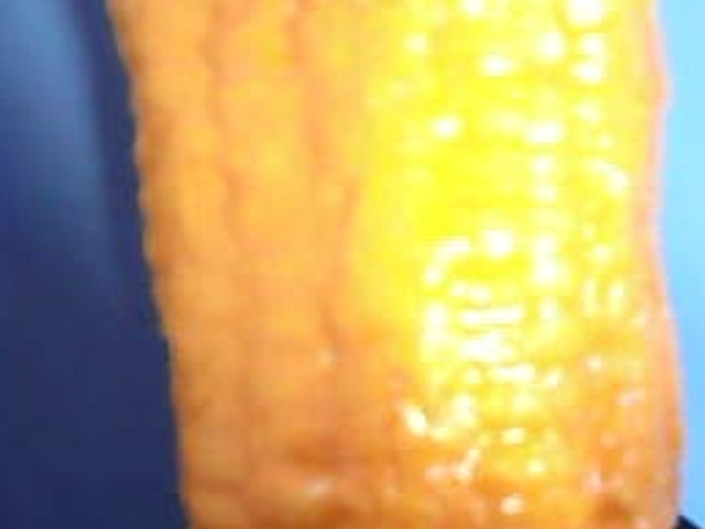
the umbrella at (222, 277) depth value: Can't see any umbrella.
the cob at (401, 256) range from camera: 9.3 centimeters.
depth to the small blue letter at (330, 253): Not found.
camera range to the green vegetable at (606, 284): No green vegetable in view.
